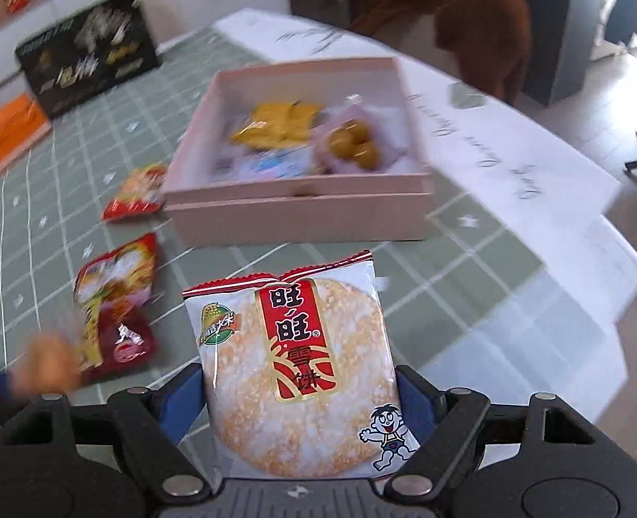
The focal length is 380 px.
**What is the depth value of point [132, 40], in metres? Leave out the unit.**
0.535

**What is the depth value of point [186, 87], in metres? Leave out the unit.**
0.482

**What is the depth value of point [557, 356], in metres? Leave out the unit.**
0.276

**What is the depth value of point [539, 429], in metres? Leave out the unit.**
0.069

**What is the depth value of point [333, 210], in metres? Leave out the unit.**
0.299

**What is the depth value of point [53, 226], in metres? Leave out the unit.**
0.372

